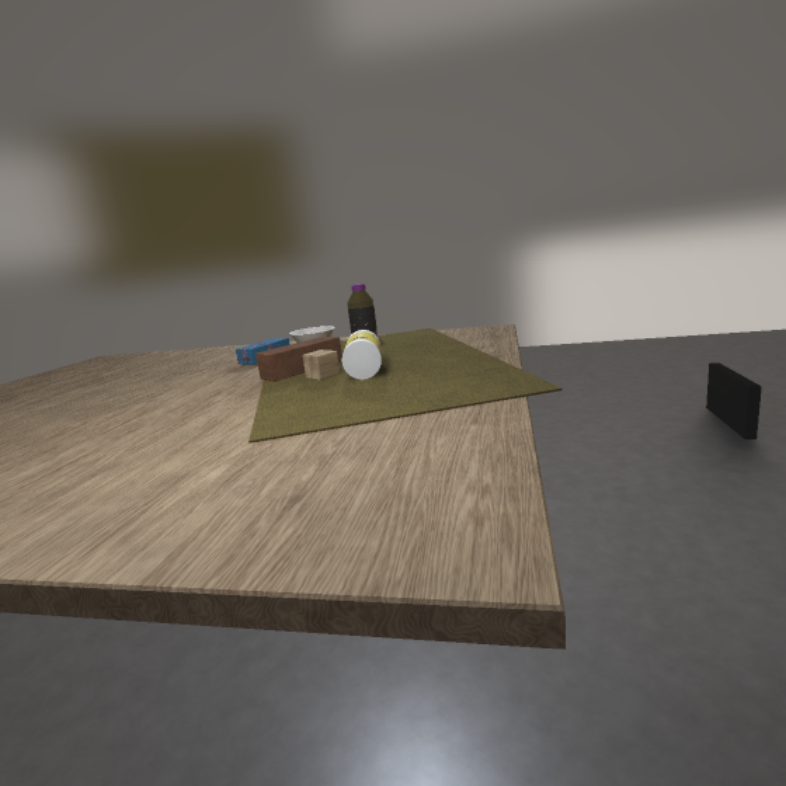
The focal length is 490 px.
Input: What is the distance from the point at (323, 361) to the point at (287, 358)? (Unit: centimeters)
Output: 7
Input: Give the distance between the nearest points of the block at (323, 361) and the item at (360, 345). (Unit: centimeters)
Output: 1
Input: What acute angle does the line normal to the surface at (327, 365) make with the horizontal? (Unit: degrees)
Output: 0
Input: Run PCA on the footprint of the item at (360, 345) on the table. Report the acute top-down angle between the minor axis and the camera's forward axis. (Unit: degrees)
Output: 88
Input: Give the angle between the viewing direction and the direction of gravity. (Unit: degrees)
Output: 74
